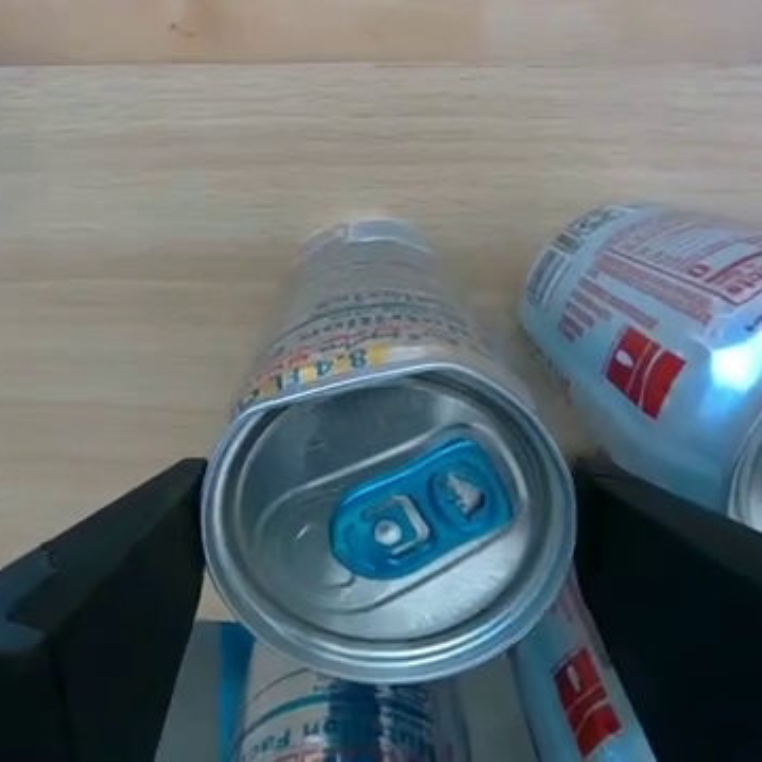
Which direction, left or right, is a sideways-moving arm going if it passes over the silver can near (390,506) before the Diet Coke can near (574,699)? right
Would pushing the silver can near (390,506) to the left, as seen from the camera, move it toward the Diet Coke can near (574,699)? no
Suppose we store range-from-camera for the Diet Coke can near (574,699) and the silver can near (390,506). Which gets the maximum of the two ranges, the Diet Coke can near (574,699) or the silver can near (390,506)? the Diet Coke can
